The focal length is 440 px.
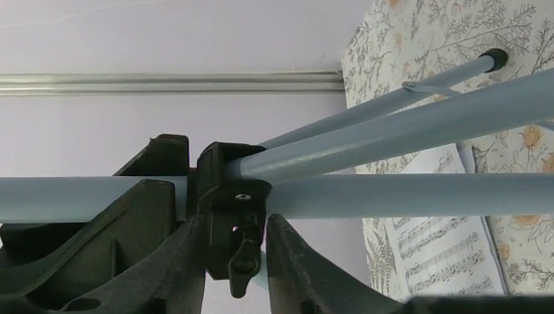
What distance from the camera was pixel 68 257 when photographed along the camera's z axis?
16.6 cm

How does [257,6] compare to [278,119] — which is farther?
[278,119]

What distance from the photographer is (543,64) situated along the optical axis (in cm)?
35.9

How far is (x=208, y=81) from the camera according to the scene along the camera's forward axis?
2.728 ft

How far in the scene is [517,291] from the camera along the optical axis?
0.39 metres

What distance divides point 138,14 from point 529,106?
630mm

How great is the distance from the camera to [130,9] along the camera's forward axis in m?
0.64

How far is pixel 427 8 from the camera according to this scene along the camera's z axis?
53.2 cm

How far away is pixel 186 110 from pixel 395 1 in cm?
41.1

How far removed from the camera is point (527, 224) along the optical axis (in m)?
0.38

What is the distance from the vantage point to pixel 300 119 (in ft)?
2.81

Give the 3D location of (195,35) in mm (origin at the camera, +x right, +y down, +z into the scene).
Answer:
(-136, -200, 715)

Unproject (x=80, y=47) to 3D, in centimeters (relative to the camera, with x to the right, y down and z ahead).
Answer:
(-33.0, -18.4, 70.9)

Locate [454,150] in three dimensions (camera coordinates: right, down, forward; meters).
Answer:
(0.185, -0.006, 0.473)

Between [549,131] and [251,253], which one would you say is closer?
[251,253]

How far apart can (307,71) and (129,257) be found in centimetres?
73.5

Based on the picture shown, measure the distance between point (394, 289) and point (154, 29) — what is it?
21.09 inches

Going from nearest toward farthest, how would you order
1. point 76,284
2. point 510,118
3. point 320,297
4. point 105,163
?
point 320,297, point 510,118, point 76,284, point 105,163

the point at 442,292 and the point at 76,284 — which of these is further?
the point at 442,292

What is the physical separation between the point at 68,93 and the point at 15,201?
70.6 cm

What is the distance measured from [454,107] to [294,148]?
50mm

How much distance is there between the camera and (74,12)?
630mm

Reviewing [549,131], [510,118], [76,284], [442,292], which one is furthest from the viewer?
[442,292]
